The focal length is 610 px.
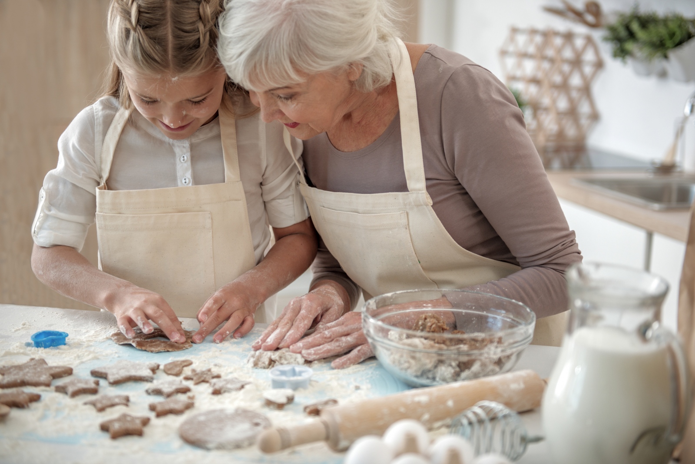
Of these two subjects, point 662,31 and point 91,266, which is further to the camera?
point 662,31

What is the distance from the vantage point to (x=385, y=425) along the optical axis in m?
0.80

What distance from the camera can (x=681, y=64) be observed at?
2.60 meters

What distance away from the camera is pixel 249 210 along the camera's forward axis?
1.54 metres

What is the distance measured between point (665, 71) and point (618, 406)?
8.58 feet

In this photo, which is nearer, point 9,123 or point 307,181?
point 307,181

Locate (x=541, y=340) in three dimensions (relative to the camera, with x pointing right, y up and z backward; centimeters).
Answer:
(45, -25, -141)

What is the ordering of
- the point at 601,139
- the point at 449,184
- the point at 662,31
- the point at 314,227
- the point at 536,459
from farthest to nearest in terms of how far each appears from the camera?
the point at 601,139
the point at 662,31
the point at 314,227
the point at 449,184
the point at 536,459

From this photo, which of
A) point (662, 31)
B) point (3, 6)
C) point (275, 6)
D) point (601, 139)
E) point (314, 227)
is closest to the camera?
point (275, 6)

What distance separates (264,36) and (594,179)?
215cm

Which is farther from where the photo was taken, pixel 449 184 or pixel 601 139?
pixel 601 139

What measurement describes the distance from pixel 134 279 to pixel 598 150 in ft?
9.19

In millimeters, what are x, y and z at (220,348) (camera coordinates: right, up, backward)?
(-242, -221, -1160)

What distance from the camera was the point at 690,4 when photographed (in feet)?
8.79

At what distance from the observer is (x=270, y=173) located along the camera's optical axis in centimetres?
151

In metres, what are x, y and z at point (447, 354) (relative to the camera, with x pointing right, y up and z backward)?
(0.16, -0.19, -0.96)

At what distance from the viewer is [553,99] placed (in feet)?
11.5

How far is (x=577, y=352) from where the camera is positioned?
736mm

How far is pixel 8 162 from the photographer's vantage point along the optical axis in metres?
2.31

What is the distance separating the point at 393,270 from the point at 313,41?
21.6 inches

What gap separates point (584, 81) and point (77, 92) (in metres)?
2.63

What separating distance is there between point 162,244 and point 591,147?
281 cm

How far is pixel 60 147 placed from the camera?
1.43 meters
